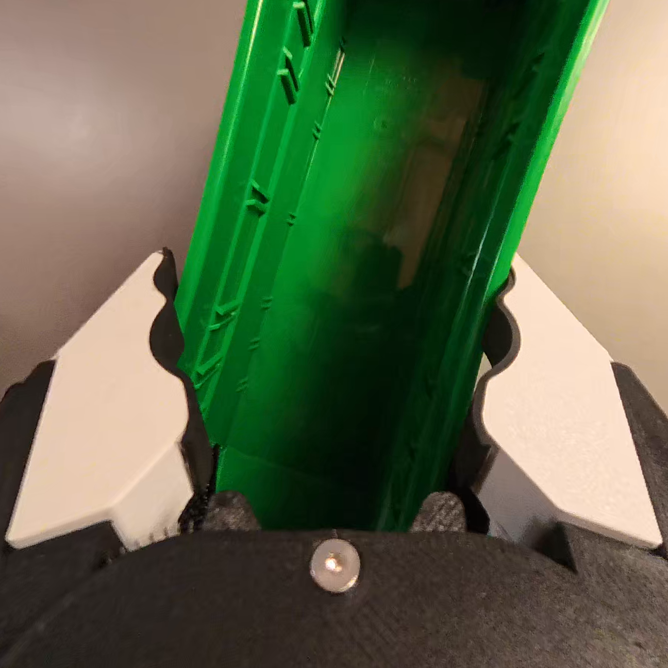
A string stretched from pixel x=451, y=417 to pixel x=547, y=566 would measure 7.2 cm.
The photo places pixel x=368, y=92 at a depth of 18.9 cm.
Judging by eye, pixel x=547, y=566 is 5.6 cm from the camera.
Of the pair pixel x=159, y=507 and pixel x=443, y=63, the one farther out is pixel x=443, y=63.
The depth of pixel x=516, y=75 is 14.7 cm.
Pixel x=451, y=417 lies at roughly 12.6 cm from the camera.
